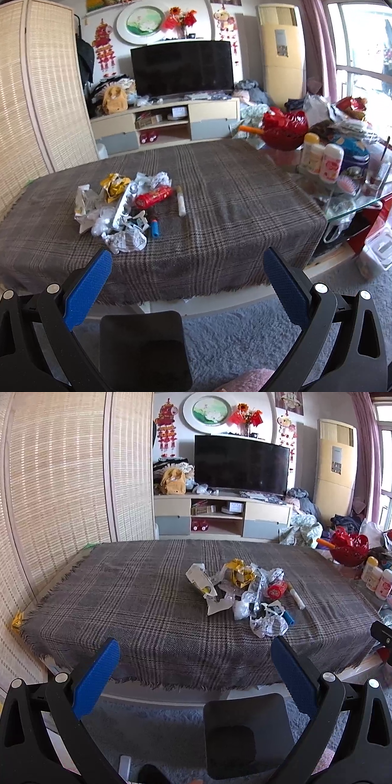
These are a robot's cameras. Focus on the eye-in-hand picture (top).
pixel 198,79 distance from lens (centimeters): 171.3
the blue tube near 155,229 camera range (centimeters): 32.6
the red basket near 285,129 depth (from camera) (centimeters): 54.9
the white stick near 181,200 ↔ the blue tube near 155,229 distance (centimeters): 9.5
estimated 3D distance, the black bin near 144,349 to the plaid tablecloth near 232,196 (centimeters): 38.6
